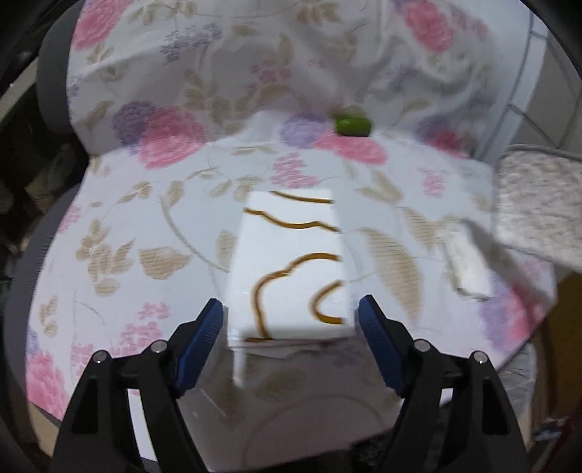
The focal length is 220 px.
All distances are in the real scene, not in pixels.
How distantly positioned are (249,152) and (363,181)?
139 millimetres

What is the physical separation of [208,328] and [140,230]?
15.0 centimetres

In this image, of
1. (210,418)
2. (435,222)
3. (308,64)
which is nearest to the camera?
(210,418)

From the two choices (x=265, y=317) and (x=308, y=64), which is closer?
(x=265, y=317)

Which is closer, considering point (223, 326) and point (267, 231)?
point (223, 326)

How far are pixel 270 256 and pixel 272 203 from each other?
50 mm

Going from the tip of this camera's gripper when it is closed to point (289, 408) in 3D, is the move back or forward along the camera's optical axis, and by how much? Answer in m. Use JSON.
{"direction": "back", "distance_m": 0.025}

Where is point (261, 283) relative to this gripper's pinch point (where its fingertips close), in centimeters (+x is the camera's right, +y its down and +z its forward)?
(-1.8, -1.1, 0.8)

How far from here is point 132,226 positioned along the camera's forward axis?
0.19 m

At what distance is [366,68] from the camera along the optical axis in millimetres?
234

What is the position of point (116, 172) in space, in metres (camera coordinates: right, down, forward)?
(-0.251, -0.106, 0.240)

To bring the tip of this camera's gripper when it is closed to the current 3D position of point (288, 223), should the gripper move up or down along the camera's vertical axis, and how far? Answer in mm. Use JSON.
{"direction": "up", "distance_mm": 51}

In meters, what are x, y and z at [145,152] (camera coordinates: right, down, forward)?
(-0.212, -0.136, 0.257)

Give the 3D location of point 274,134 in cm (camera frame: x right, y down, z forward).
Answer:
(-2.3, -15.7, 28.9)

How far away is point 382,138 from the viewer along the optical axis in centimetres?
31.1

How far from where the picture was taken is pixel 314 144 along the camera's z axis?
0.890ft

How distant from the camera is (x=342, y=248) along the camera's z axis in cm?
16.7

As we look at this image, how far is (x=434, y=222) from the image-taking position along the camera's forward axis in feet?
0.65

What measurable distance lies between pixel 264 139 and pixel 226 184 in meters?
0.11

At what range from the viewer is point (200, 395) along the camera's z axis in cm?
10.5

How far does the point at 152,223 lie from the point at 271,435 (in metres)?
0.20

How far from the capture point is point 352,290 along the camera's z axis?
0.482ft

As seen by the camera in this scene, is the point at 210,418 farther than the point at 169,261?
No

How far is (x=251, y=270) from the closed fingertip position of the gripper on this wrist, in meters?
0.03

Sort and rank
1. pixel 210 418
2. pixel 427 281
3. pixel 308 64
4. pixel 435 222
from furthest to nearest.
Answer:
pixel 308 64 > pixel 435 222 > pixel 427 281 > pixel 210 418

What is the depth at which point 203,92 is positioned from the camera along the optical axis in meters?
0.22
